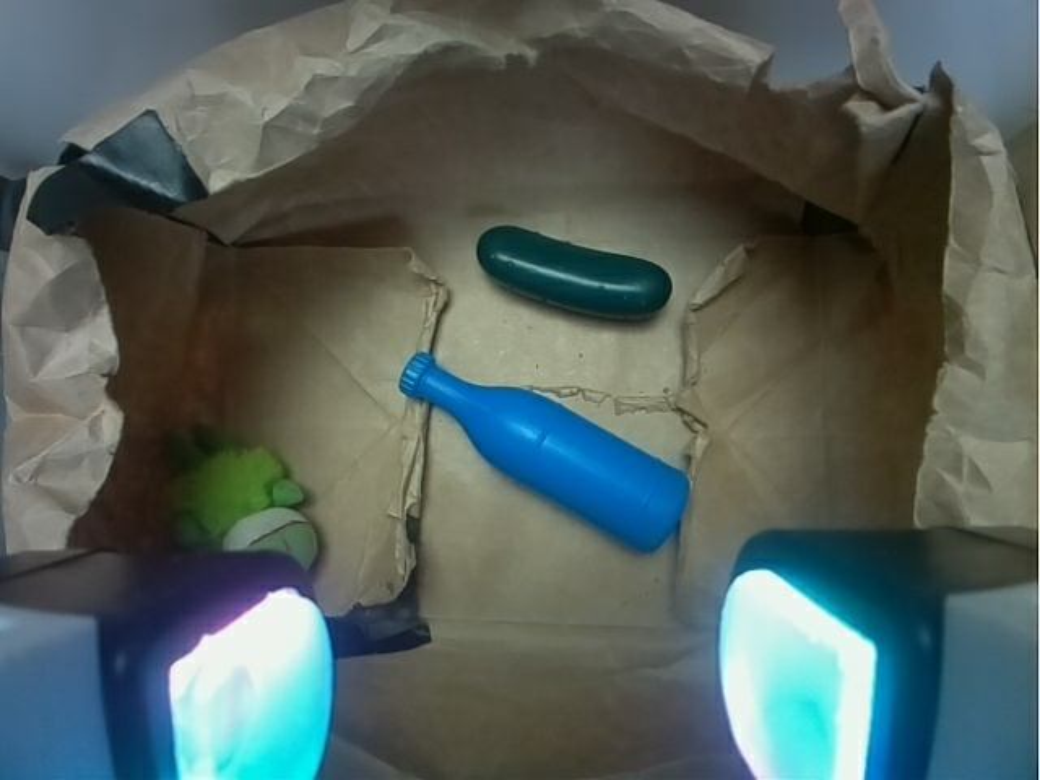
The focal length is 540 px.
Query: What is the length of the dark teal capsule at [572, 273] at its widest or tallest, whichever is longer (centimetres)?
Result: It's about 7.1 cm long.
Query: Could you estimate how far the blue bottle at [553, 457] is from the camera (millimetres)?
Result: 183 mm, roughly.
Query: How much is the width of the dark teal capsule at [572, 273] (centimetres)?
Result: My estimate is 2.3 cm.
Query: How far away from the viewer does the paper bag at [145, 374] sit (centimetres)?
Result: About 18.9 cm.
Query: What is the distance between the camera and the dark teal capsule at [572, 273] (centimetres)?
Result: It's 19.1 cm away.
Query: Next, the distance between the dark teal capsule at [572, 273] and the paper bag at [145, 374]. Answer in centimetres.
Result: Estimated: 15.8 cm.
